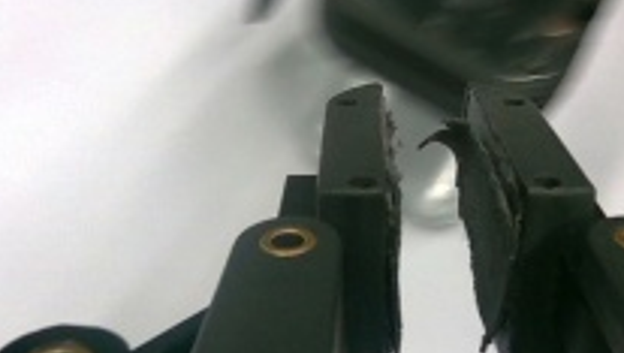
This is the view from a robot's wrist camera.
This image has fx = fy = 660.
Query: camera to the spot at (182, 239) longer than camera to the spot at (535, 164)? Write 1 for yes and 0 for no.
Result: 1
Query: camera to the spot at (191, 176) longer than camera to the spot at (390, 260)? Write 1 for yes and 0 for no.
Result: 1
Query: camera to the spot at (58, 95) longer than camera to the spot at (257, 351)? Write 1 for yes and 0 for no.
Result: 1
Query: how far away is the spot at (610, 110) from the camera in this shot
Answer in cm. Digits only.
Result: 26.9
